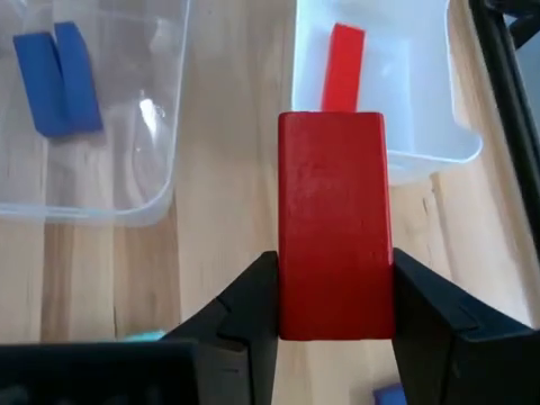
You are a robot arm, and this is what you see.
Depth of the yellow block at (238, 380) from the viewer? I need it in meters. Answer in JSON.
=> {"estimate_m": null}
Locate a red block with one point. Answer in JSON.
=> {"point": [334, 225]}
